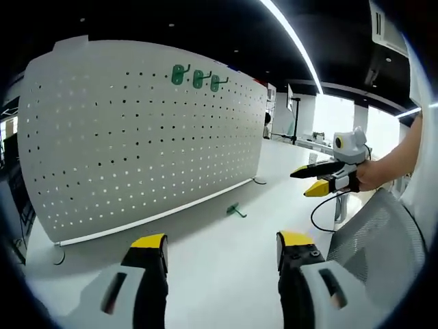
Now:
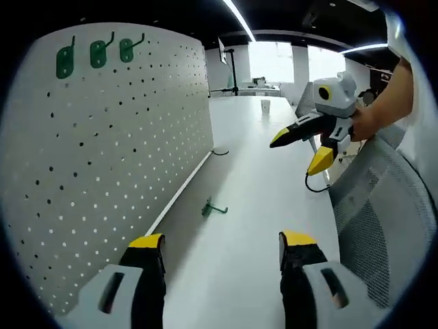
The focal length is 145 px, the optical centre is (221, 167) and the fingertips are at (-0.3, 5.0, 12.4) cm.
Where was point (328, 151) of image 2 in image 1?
[324, 182]
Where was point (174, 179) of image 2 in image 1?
[211, 185]
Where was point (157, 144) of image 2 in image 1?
[212, 153]
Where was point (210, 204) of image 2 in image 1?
[235, 208]
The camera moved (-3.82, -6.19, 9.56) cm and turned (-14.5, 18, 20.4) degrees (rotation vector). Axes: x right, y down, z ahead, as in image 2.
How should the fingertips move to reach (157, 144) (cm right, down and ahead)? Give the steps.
Same point in image 1: (212, 153)
Lens distortion: too large to triangulate
Depth by eye: about 24.8 cm
Right of the camera: about -11.7 cm
Down from the camera: about -4.3 cm
From the fingertips = (right, down, depth) - fingertips = (-11.7, -4.3, 24.8) - (-0.3, 5.0, 12.4) = (-11.4, -9.3, 12.4) cm
Between the fingers? no
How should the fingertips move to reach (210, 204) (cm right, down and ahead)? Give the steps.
Same point in image 1: (235, 208)
Lens distortion: small
With the camera's turn undone = (235, 208) rotated by (14.5, -18, -20.4) degrees = (197, 172)
Shift in y = 172 - 204 = -32 px
Pixels from centre = 172 - 167 = 5 px
Depth = (focal length * move down - pixels from centre * move ahead) / shift = (145 * (-6.19) - 5 * 9.56) / (-32) = (-897.55 - 47.8) / (-32) = -945.35 / (-32) = 29.5 cm
Right of the camera: about -2.3 cm
Down from the camera: about 7.8 cm
From the fingertips = (right, down, depth) - fingertips = (-2.3, 7.8, 29.5) - (-0.3, 5.0, 12.4) = (-2.0, 2.8, 17.1) cm
Between the fingers? no
